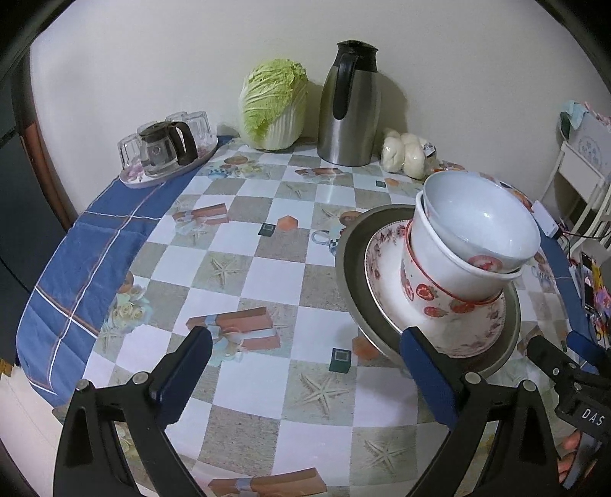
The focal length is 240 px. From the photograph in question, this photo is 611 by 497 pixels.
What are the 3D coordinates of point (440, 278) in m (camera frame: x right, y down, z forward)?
(0.101, 0.011, 0.154)

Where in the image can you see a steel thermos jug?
[349, 107]

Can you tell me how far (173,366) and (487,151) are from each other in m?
0.80

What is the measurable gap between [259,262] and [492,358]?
0.28 meters

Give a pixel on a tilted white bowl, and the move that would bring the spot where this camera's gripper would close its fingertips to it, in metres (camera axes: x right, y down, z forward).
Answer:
(481, 218), offset (0.167, -0.077, 0.042)

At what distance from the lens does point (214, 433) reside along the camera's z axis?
6.30 inches

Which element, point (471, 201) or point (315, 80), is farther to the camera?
point (315, 80)

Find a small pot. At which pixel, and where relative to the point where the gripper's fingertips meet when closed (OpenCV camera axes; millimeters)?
(167, 149), offset (-292, -276, 265)

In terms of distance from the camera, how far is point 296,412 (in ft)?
0.60

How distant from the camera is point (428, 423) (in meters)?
0.17

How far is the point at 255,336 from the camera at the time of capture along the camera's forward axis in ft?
0.74

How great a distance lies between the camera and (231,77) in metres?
0.43

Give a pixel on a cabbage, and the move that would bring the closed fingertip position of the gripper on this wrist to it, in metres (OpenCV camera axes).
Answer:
[275,103], offset (-0.056, -0.344, 0.246)

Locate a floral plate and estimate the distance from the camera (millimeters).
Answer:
[386,283], 235 millimeters

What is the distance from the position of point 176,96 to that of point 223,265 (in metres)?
0.57

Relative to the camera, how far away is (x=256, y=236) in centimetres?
31.7

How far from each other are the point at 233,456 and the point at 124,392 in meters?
0.16

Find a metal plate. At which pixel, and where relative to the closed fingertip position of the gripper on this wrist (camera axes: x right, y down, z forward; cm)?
(351,263), offset (4.5, -3.4, 9.1)

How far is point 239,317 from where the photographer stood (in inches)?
9.42

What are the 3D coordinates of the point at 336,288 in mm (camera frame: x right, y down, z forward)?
(36, 29, 270)

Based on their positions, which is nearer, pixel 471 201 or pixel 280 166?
pixel 471 201

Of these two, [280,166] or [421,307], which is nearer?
[421,307]

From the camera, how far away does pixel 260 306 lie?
0.25 metres
